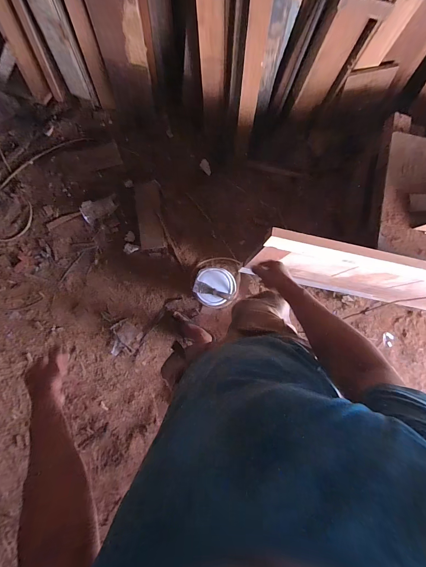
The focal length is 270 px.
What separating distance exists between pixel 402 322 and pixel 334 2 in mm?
1536

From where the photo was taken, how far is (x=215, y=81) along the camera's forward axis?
1167 mm

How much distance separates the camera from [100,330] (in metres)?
1.512

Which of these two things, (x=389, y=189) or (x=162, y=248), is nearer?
(x=389, y=189)

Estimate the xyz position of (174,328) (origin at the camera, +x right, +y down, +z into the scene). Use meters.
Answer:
(-0.215, 0.247, 1.519)

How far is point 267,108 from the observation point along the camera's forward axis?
124.5 cm

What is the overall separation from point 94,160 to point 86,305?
82.0cm

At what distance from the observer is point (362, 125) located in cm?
126.4

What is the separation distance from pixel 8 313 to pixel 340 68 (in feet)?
6.583

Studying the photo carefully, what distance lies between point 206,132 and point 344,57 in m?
0.678

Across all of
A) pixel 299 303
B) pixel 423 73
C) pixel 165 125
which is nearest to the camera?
pixel 299 303

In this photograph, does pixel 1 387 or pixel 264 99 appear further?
pixel 1 387

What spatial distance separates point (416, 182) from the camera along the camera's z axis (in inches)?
41.05

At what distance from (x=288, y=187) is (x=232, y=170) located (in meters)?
0.314

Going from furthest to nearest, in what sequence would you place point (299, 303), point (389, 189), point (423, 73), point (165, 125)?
point (165, 125) → point (423, 73) → point (389, 189) → point (299, 303)

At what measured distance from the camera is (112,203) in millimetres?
1458

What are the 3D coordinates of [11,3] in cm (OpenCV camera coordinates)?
(-83.2, -116.0, 111.4)

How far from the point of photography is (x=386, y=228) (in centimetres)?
100.8

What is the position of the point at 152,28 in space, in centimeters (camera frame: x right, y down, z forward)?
(-26.5, -112.0, 116.5)

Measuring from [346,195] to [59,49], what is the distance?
1523 mm

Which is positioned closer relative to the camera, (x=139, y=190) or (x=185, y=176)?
(x=139, y=190)

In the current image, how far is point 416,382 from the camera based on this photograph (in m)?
1.513

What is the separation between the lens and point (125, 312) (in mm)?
1512
